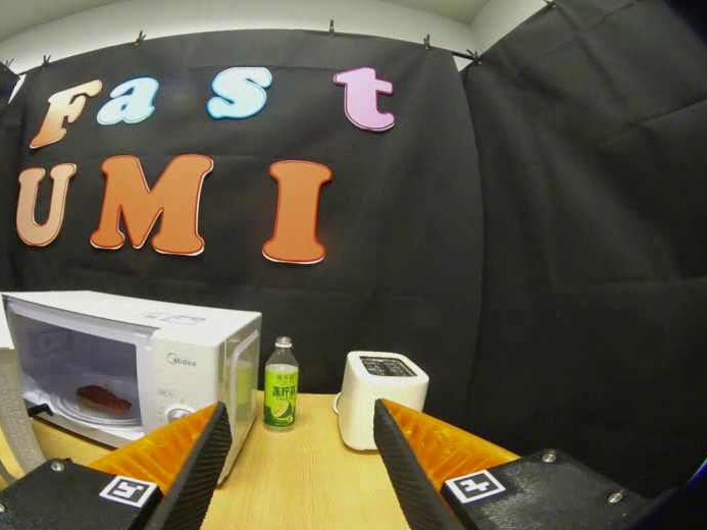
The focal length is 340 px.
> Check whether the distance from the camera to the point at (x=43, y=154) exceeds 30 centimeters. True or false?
true
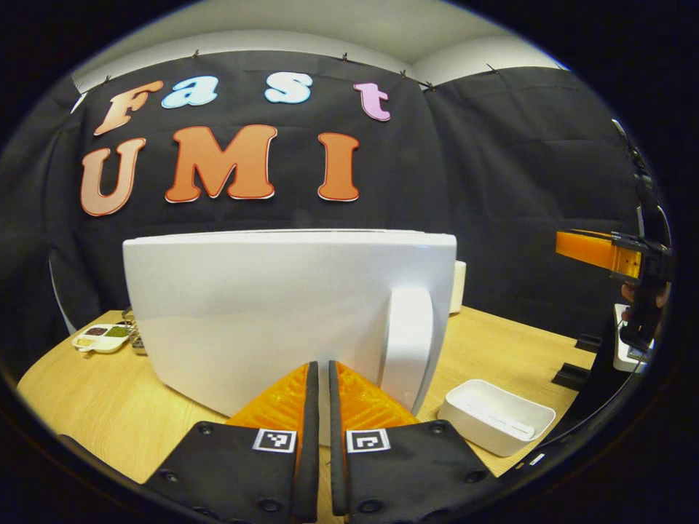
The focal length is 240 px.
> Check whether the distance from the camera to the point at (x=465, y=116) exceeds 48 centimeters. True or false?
true
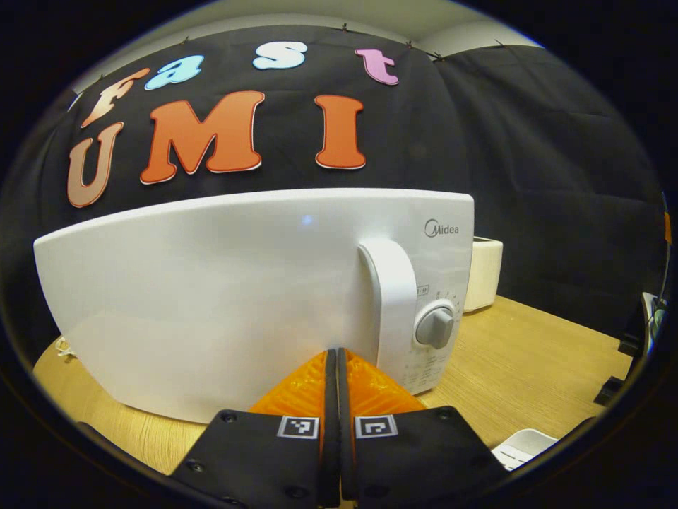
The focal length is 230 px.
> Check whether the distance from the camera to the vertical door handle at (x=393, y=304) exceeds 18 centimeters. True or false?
false
